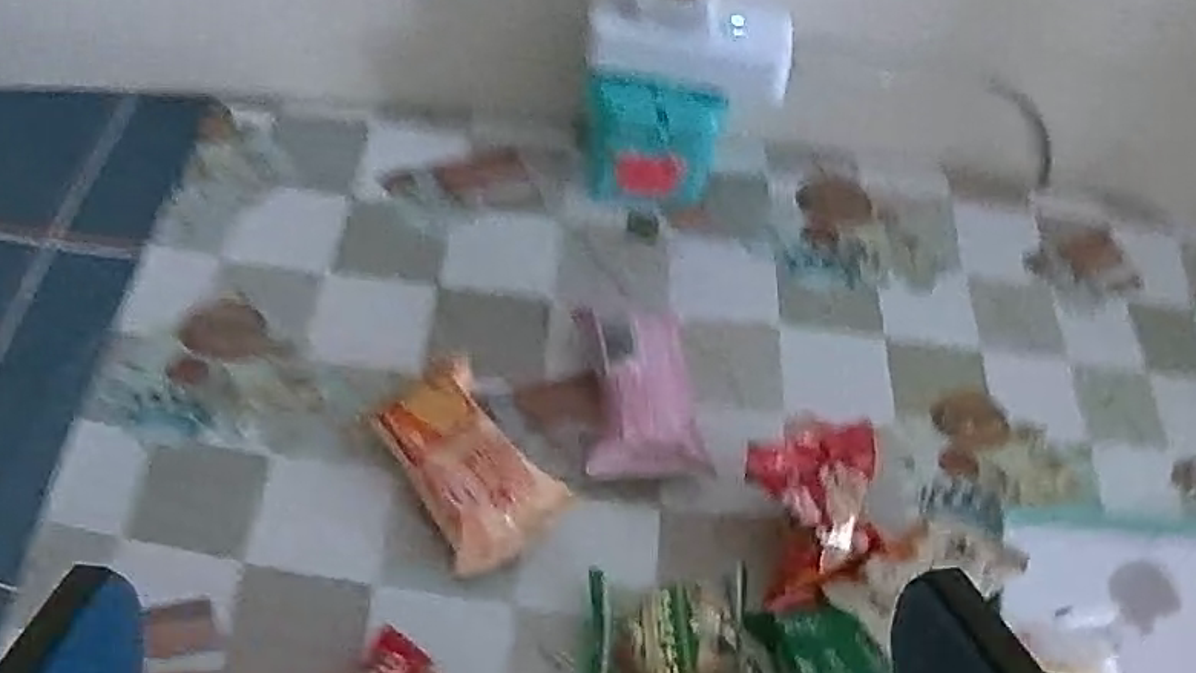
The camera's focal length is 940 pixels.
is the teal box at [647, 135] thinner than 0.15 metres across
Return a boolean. true
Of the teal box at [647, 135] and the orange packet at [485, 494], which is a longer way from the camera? The teal box is farther.
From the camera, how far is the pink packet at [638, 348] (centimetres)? The camera is 46.8 centimetres from the pink packet at [638, 348].
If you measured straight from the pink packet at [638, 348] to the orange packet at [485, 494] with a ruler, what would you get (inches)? 4.3 inches
